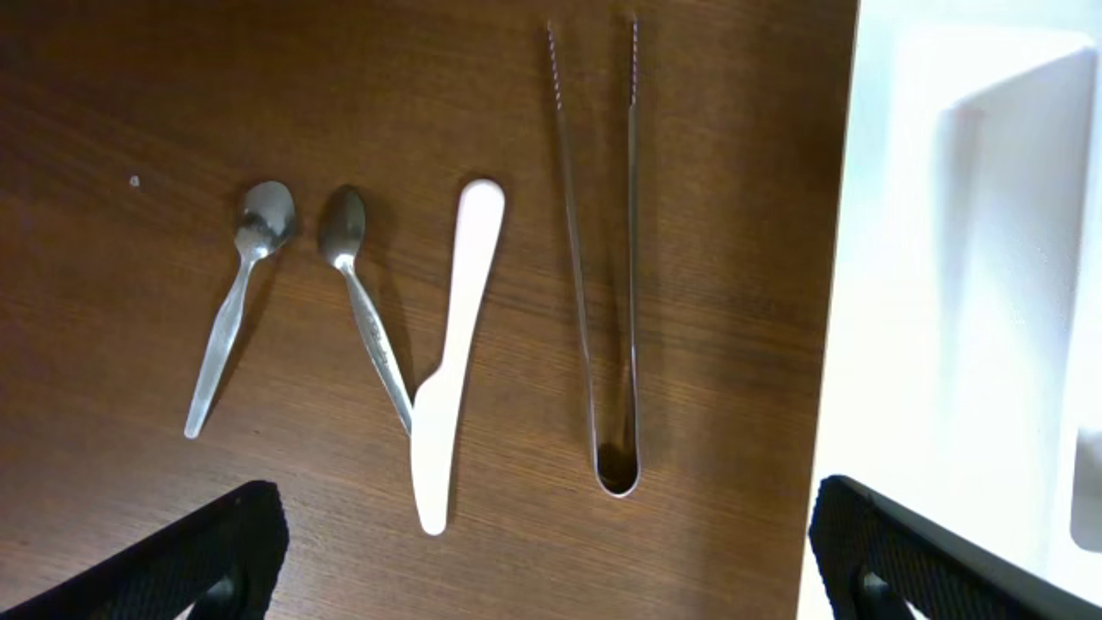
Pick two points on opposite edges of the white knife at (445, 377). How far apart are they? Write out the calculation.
Real size ≈ 16.9 cm
Endpoints: (420, 515), (482, 179)
Apparent size = √((482 - 420)² + (515 - 179)²) = 342 px
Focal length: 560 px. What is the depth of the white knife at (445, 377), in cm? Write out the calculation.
Depth = focal length · real size / apparent size = 560 · 16.9 / 342 = 27.7 cm
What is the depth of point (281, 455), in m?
0.283
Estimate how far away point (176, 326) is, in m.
0.289
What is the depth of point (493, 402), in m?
0.276
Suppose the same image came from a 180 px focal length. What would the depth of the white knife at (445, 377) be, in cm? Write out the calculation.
Depth = focal length · real size / apparent size = 180 · 16.9 / 342 = 8.9 cm
